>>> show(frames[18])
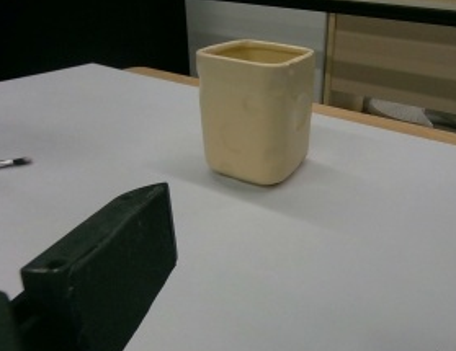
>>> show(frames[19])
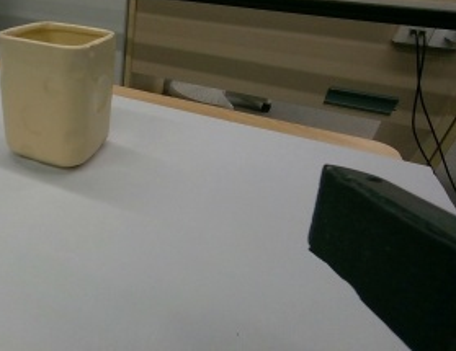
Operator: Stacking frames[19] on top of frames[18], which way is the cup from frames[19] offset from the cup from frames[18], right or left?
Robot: Left.
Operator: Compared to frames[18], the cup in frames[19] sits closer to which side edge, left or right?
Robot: Left.
